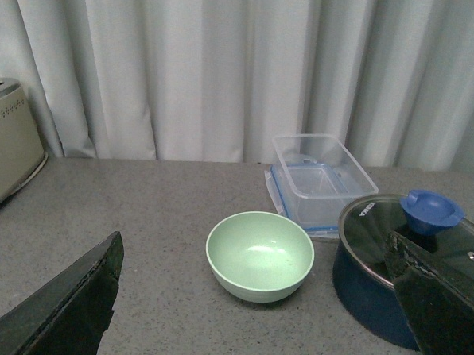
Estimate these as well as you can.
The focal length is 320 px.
How far from the tips of my gripper is the green bowl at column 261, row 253 in inches? Answer in JSON.
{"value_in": 14.2}
